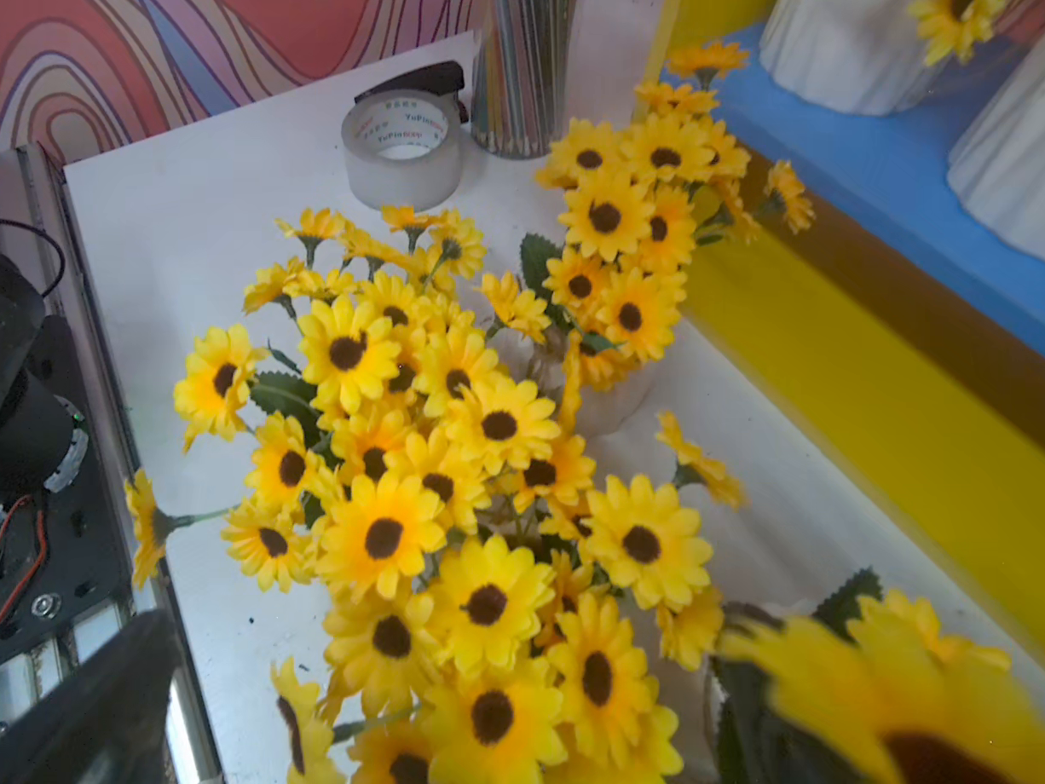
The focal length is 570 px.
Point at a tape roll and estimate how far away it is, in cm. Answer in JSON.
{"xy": [403, 132], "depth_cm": 51.7}
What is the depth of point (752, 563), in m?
0.318
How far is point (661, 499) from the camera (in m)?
0.187
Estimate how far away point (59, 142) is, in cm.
53.7
